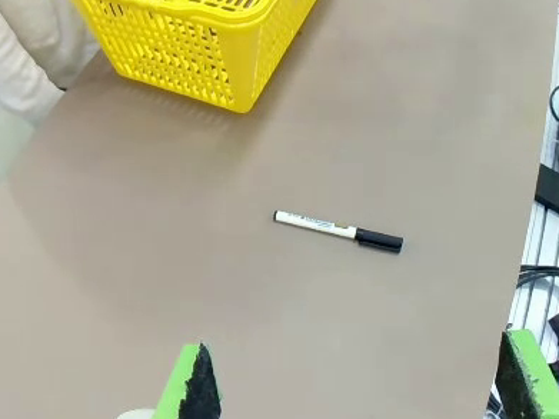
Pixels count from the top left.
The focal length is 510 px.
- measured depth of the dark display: Not visible.
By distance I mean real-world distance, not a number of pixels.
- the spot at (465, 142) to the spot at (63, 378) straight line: 20.5 inches.
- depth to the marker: 21.0 inches.
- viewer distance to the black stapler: Not in the image.
